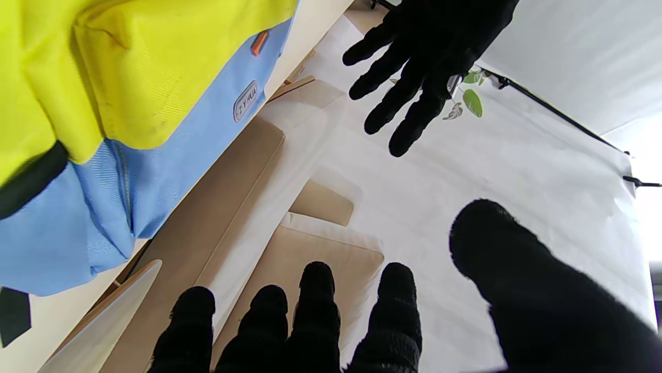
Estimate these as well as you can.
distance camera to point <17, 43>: 75 millimetres
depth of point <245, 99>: 295 millimetres
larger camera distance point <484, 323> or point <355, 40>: point <355, 40>
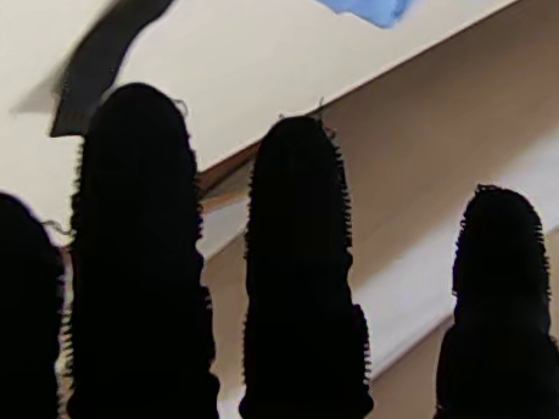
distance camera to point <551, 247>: 492 millimetres
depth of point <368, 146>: 528 millimetres
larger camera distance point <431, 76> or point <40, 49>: point <431, 76>
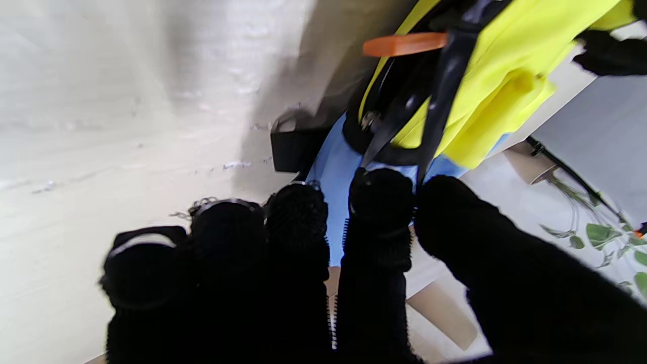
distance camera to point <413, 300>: 549 millimetres
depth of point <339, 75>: 179 millimetres
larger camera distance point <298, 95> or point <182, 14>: point <298, 95>
